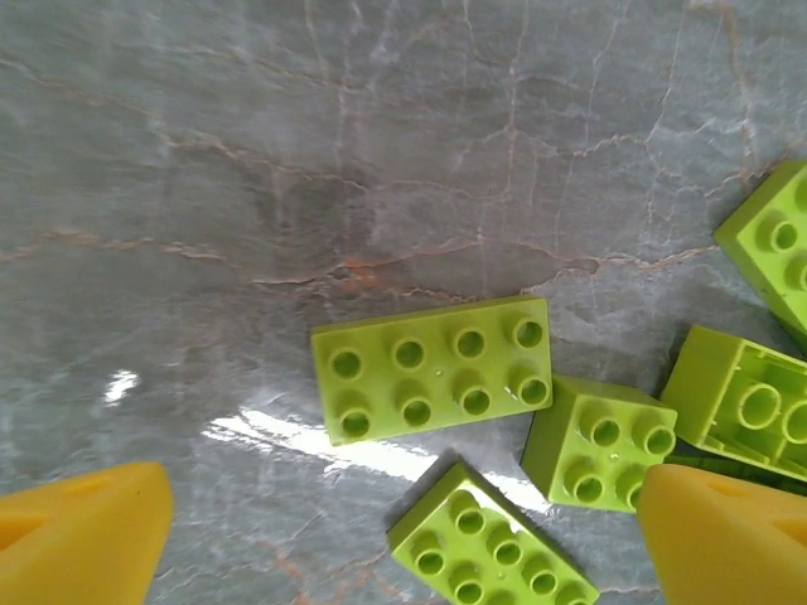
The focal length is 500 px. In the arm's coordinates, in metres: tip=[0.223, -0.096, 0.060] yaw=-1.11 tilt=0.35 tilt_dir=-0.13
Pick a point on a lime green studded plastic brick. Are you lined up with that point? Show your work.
Lime green studded plastic brick: pixel (412, 372)
Going straight down, the gripper lands at: (376, 414)
Offset right in the image ≈ 0.010 m
Offset up in the image ≈ 0.009 m
Image right, in the arm's axes = (cos(yaw), sin(yaw)) = (cos(-1.11), sin(-1.11)) = (0.445, -0.896)
Image up, in the arm's axes = (-sin(yaw), cos(yaw)) = (0.896, 0.445)
Move = offset right × image right + offset up × image up = 0.010 × (0.445, -0.896) + 0.009 × (0.896, 0.445) = (0.013, -0.005) m
Goal = tip + move = (0.223, -0.096) + (0.013, -0.005) = (0.236, -0.101) m
Distance to move = √(0.013² + (-0.005)²) = 0.014 m
Lined up (within 0.02 m)? 0.014 < 0.02, so yes
